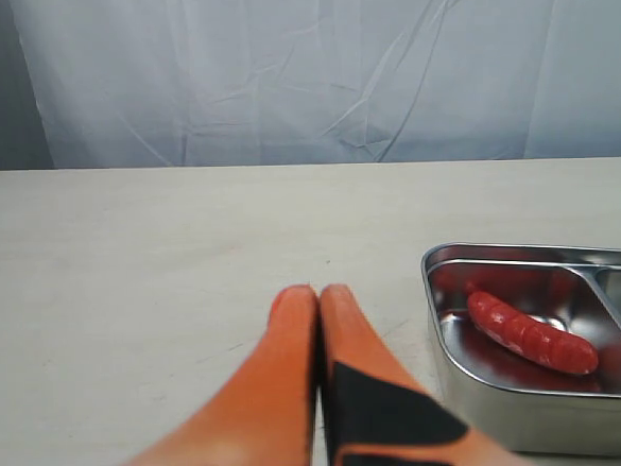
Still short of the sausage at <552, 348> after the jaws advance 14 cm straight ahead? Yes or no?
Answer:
yes
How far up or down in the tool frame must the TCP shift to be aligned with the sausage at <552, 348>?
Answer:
The up/down move of the end effector in its own frame that lines it up with the sausage at <552, 348> is 16.6 cm down.
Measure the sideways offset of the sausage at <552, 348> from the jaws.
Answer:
The sideways correction needed to align the end effector with the sausage at <552, 348> is 16.9 cm to the right.
